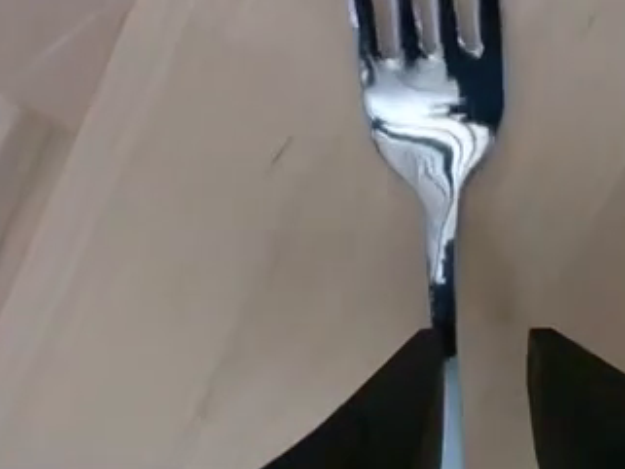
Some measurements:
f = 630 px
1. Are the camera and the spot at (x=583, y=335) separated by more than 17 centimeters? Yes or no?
no
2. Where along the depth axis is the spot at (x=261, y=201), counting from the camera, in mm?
130 millimeters
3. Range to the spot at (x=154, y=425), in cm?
14.4 centimeters
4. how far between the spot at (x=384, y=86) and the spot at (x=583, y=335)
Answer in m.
0.060 meters
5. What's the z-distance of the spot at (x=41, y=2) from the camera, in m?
0.138 meters
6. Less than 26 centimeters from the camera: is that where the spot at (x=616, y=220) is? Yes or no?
yes
